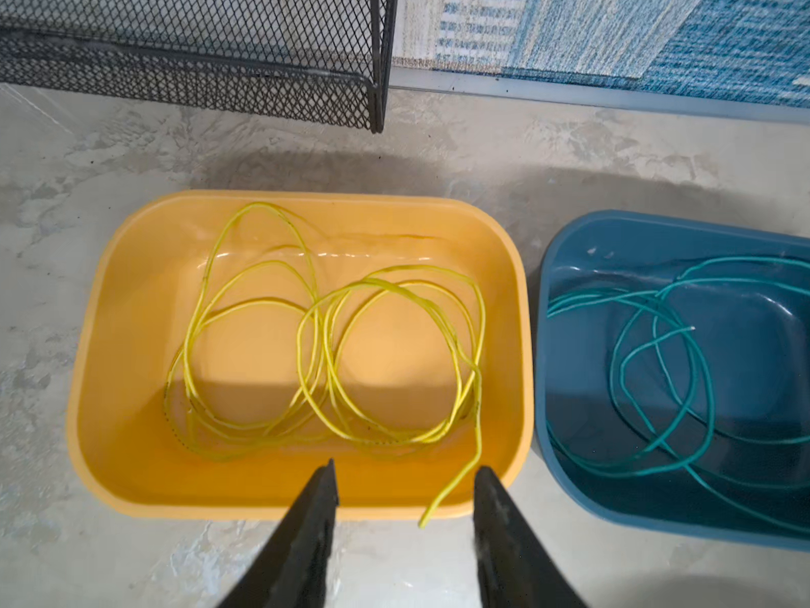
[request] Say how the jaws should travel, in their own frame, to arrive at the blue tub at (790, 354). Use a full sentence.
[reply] Measured from the fingertips in the gripper's frame, the blue tub at (790, 354) lies 29.6 centimetres right, 6.9 centimetres down and 14.8 centimetres forward.
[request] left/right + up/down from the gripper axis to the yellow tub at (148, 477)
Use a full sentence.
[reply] To center the yellow tub at (148, 477) on the tool axis, the gripper moves 13.8 centimetres left and 8.0 centimetres down.
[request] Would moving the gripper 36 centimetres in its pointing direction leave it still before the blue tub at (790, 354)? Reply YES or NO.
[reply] NO
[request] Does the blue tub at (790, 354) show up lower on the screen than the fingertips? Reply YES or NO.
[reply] NO.
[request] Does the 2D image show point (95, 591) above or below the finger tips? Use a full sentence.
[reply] In the 2D image, point (95, 591) is below the finger tips.
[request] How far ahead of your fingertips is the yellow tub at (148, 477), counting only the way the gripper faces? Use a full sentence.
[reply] The gripper's remaining advance to be level with the yellow tub at (148, 477) is 6.5 centimetres.
